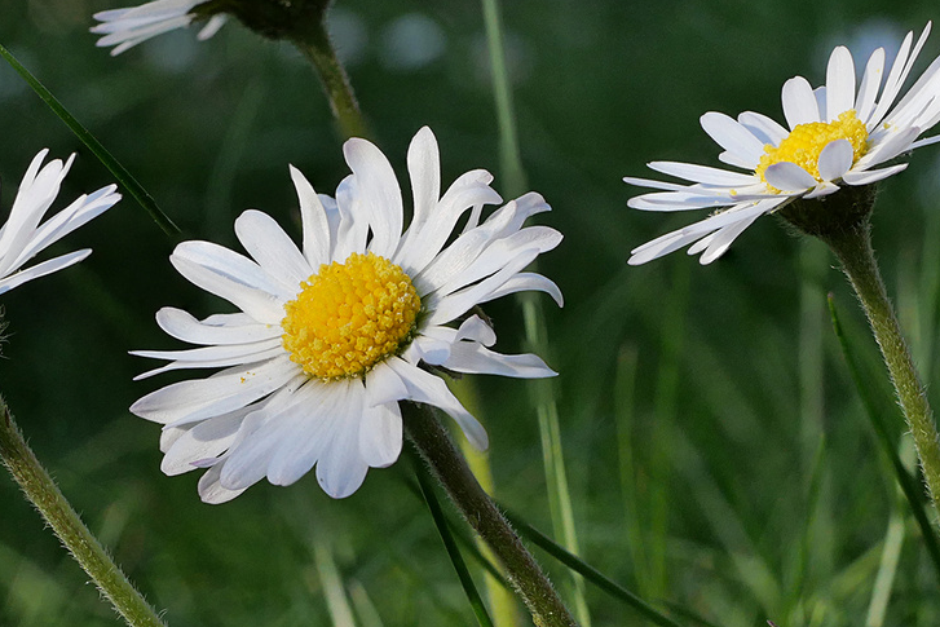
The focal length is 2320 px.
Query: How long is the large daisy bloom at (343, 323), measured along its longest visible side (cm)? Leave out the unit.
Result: 2.5
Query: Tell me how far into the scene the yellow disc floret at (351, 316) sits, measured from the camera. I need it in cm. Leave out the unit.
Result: 12.4
